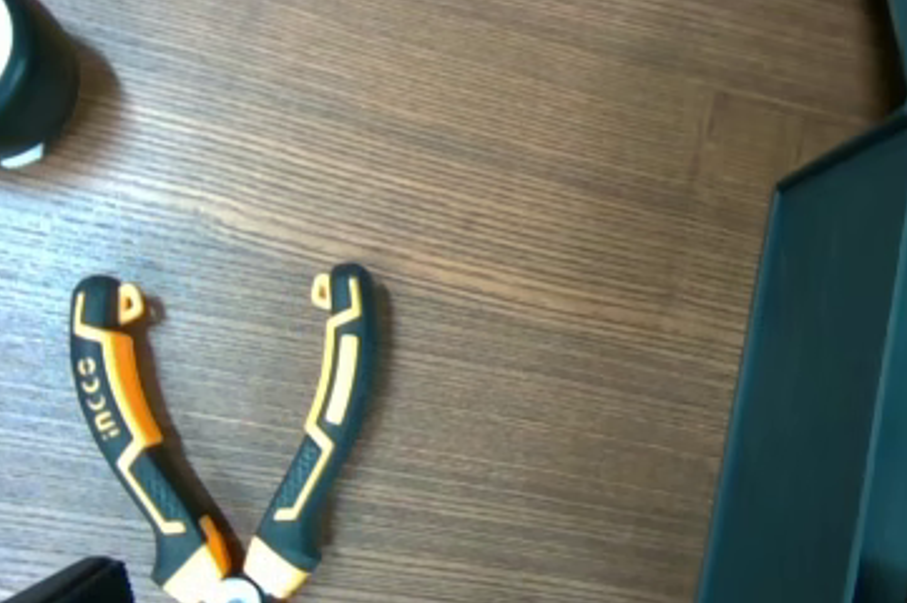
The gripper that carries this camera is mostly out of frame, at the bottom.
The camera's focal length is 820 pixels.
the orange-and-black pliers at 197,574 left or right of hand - left
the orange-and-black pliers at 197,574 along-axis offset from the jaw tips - 0.108 m
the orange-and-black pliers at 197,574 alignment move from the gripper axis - 0.095 m left, 0.101 m down
